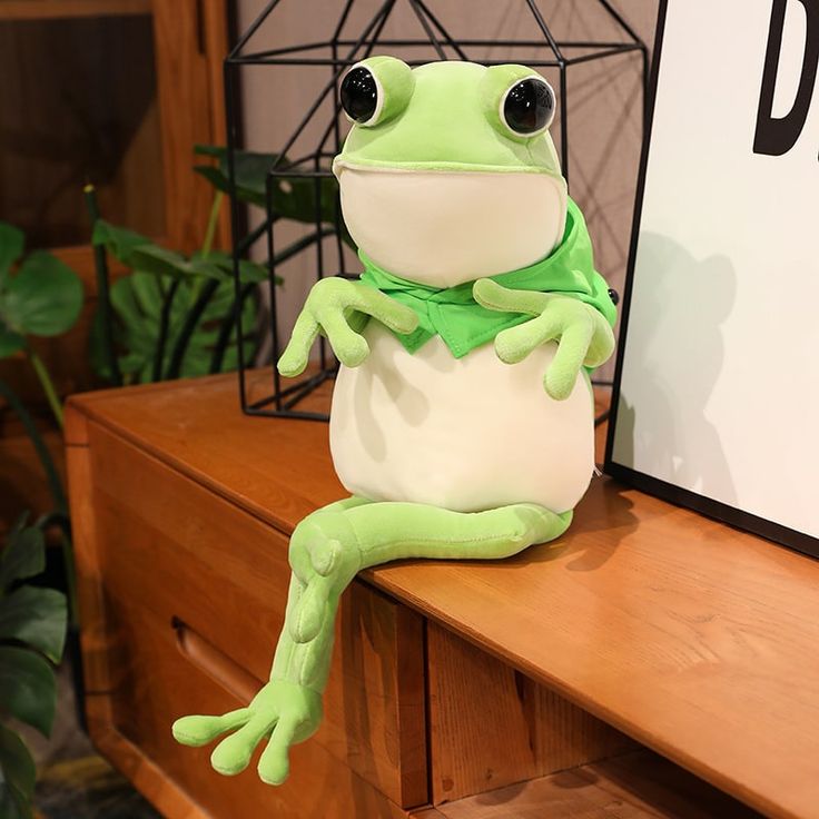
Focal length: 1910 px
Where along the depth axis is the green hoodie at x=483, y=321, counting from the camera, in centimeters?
The green hoodie at x=483, y=321 sits about 137.5 cm away.

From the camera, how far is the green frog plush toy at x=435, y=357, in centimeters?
About 137.9 cm from the camera.

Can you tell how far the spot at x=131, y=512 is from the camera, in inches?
Its depth is about 70.7 in.

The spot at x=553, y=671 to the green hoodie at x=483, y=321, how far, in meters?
Close to 0.273 m.

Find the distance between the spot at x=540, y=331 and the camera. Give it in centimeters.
Maybe 132.5 cm.

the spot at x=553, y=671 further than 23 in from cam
Yes.

